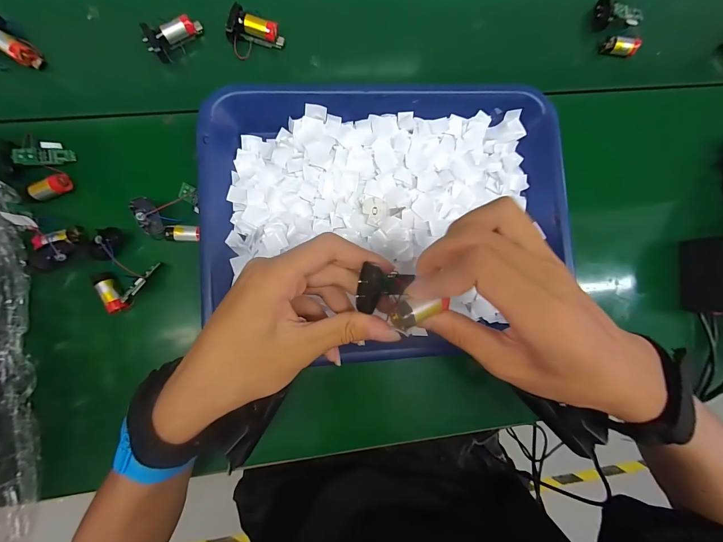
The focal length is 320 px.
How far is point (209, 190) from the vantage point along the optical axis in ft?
0.916

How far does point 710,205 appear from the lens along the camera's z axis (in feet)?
1.262

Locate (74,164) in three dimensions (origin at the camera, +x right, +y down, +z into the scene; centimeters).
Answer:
(-26.7, -10.0, 29.5)

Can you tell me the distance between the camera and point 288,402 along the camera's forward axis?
1.177 feet

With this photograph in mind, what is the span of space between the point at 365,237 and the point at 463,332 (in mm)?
146

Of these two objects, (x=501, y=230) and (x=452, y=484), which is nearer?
(x=501, y=230)

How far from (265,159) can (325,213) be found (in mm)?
79

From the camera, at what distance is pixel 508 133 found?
12.89 inches

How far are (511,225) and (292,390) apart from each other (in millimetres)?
294

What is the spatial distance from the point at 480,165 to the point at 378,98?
120 mm

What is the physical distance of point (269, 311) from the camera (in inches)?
6.74

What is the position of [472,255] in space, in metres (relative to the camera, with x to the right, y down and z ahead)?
(0.053, -0.008, 0.154)

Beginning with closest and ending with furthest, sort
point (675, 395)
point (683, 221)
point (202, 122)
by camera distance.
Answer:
1. point (675, 395)
2. point (202, 122)
3. point (683, 221)

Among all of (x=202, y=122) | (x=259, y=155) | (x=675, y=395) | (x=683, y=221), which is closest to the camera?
(x=675, y=395)

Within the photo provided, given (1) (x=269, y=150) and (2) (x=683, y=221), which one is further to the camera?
(2) (x=683, y=221)

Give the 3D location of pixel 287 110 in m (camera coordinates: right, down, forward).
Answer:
(-0.070, -0.152, 0.300)

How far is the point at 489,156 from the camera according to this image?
0.325m

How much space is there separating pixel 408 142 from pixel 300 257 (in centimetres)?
19.9

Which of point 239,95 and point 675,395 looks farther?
point 239,95

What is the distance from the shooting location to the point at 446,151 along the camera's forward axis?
0.320 metres

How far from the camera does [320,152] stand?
305 millimetres

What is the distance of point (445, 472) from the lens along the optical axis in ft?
1.103

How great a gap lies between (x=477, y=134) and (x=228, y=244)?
0.871 feet
